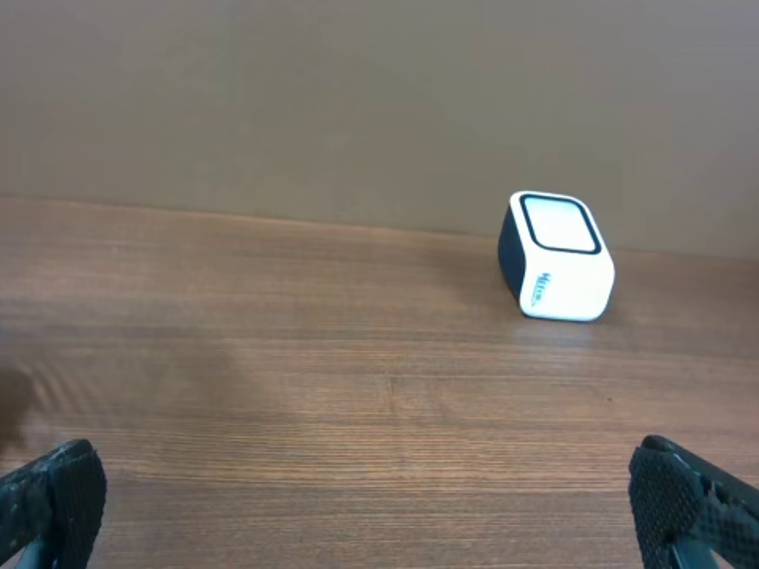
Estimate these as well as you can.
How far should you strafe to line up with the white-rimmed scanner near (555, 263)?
6.8 inches to the right

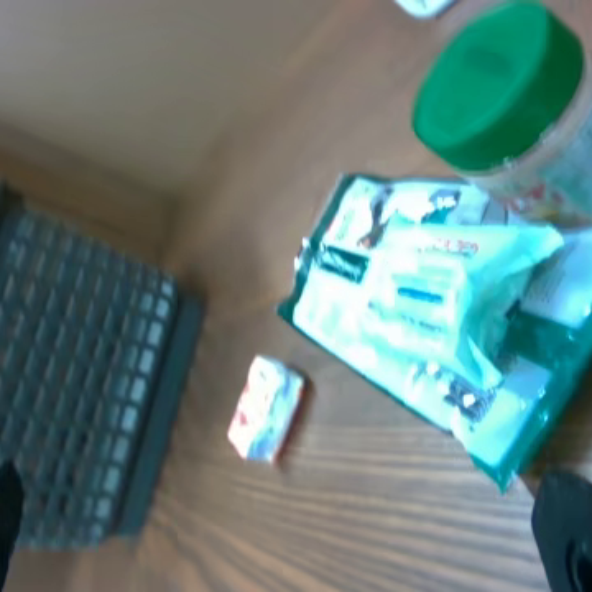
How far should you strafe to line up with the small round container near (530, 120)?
3.5 inches to the right

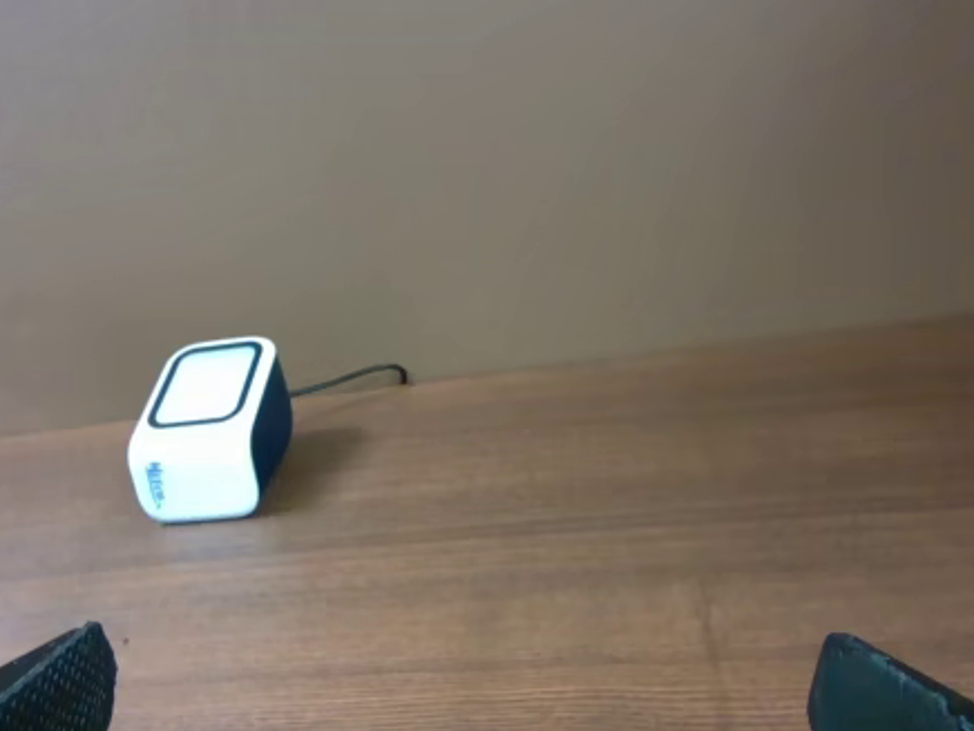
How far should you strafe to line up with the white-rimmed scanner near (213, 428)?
6.6 inches to the left

